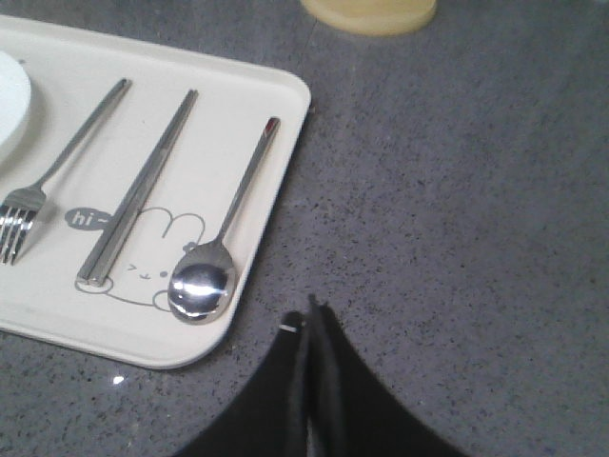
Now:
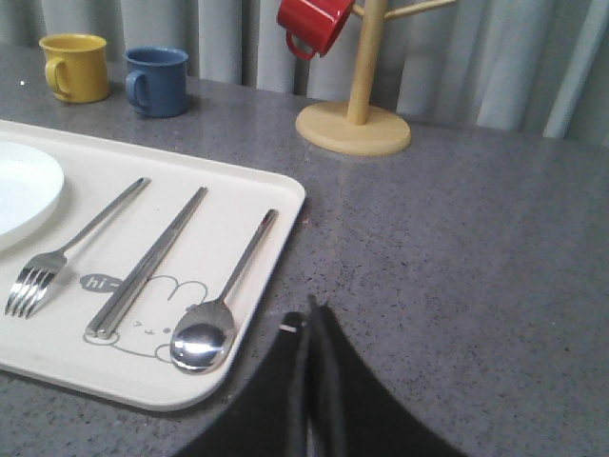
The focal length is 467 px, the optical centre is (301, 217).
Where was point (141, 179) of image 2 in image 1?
[121, 81]
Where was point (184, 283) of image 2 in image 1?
[178, 216]
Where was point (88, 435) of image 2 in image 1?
[91, 394]
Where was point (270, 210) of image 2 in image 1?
[271, 119]
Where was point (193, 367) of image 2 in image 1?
[195, 315]
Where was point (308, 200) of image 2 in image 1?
[314, 102]
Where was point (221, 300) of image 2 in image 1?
[220, 239]
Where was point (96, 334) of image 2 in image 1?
[88, 282]
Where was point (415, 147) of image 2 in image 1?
[441, 20]
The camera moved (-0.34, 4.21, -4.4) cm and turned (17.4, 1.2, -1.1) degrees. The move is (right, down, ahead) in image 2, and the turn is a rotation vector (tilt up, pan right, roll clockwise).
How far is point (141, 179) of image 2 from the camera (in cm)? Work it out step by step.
Match in image 1: (121, 81)
Lens distortion: small
Without the rotation = (121, 81) rotated by (-17.4, -1.2, 1.1) degrees = (118, 223)
Parallax in y = 223 - 179 = 44 px
Pixels from centre = 223 - 217 = 6 px
Depth = (focal length * move down - pixels from centre * move ahead) / parallax = (467 * 4.21 - 6 * (-4.4)) / 44 = (1966.07 - (-26.4)) / 44 = 1992.47 / 44 = 45.3 cm
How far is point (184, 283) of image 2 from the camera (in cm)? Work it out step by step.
Match in image 1: (178, 216)
Lens distortion: small
Without the rotation = (178, 216) rotated by (-17.4, -1.2, 1.1) degrees = (160, 360)
Parallax in y = 360 - 283 = 77 px
Pixels from centre = 360 - 217 = 143 px
Depth = (focal length * move down - pixels from centre * move ahead) / parallax = (467 * 4.21 - 143 * (-4.4)) / 77 = (1966.07 - (-629.2)) / 77 = 2595.27 / 77 = 33.7 cm
